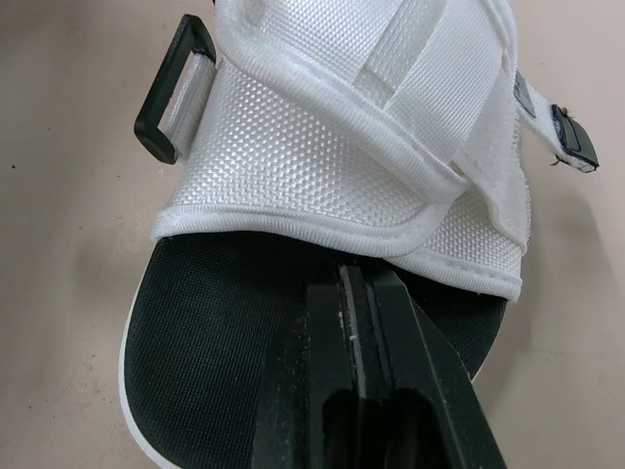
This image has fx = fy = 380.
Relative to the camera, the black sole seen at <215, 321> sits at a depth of 3.6 inches.
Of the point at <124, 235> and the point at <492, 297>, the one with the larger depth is the point at <124, 235>.
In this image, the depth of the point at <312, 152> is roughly 3.3 inches.
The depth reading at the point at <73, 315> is 5.0 inches.
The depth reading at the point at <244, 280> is 3.8 inches.
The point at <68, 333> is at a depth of 4.9 inches.
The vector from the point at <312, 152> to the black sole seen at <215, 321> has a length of 1.8 inches.
